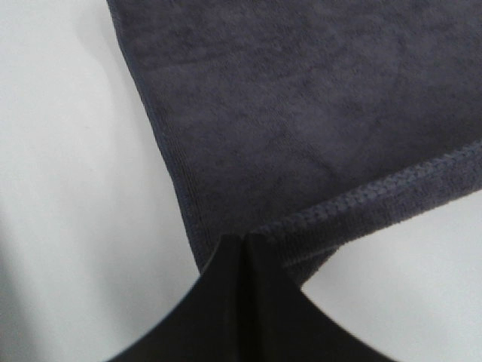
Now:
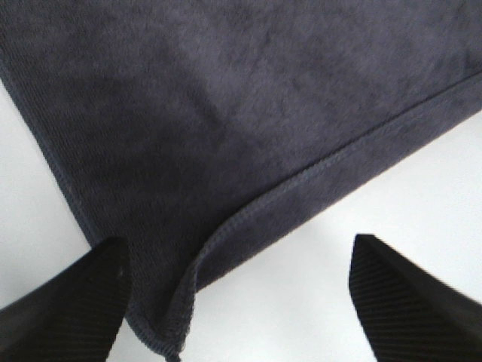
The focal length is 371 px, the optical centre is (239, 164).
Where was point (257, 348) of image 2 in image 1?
out of view
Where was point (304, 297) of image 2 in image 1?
out of view
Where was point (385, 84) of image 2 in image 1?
out of view
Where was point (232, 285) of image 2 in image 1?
out of view
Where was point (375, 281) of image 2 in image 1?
on the gripper
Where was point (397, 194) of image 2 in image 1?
out of view
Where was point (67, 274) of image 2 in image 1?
on the gripper
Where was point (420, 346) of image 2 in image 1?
on the gripper
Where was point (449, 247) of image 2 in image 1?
out of view
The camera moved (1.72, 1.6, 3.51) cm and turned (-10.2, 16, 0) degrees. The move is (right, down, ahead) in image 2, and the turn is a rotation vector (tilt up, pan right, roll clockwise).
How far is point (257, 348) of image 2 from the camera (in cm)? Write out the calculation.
Same point in image 1: out of view, so can't triangulate
Estimated depth ≈ 17.9 cm
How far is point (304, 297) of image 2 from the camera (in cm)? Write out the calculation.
Same point in image 1: out of view, so can't triangulate
Estimated depth ≈ 18.8 cm
